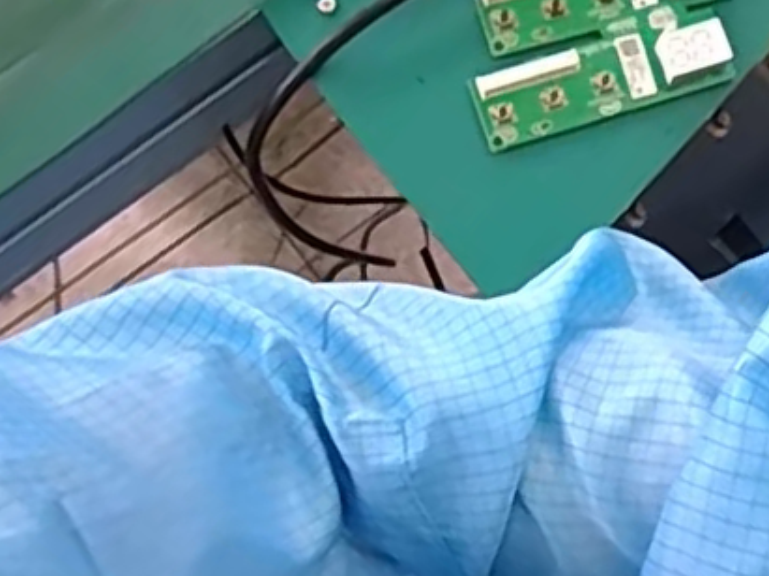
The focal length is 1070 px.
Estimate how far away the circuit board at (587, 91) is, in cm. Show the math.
Edge pixels: (476, 114), (729, 36)
True span ≈ 10.2 cm
Apparent span = √((729 − 476)² + (114 − 36)²) = 265 px
Distance = focal length × true span ÷ apparent span = 1070 × 10.2 ÷ 265 = 41.2 cm
